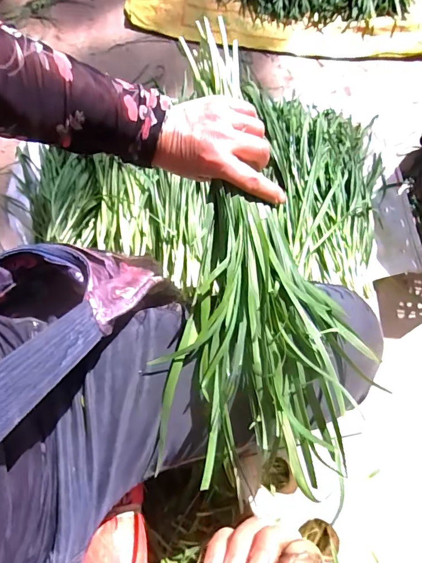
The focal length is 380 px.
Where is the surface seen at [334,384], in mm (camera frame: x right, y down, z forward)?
(94, 79, 294)

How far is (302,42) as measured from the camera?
103.1cm

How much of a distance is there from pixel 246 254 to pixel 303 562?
0.744 feet

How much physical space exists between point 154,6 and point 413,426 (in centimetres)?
115.1

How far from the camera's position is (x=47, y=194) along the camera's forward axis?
710mm

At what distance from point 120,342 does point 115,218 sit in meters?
0.34

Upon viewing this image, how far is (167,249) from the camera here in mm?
631

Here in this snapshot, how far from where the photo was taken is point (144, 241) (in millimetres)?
652

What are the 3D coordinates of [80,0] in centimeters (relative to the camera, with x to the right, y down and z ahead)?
(-35.1, -75.7, 103.5)

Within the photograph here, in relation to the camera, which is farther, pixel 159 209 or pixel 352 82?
pixel 352 82

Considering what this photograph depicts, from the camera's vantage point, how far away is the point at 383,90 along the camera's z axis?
954mm

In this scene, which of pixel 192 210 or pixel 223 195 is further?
pixel 192 210

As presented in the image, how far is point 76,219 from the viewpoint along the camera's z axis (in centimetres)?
68.6

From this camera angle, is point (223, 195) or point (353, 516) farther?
point (353, 516)

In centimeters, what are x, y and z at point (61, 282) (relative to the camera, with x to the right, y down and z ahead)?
(-15.8, 0.1, 40.7)

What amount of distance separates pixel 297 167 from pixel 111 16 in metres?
0.72

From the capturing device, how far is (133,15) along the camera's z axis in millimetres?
1014

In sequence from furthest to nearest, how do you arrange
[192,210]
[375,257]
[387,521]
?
[375,257]
[192,210]
[387,521]

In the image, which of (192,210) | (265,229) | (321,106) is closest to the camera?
(265,229)

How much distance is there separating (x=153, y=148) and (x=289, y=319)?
8.19 inches

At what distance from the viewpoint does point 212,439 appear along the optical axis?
1.030 ft

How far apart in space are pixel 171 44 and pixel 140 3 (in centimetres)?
16.4

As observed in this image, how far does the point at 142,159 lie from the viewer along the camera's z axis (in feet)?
1.27
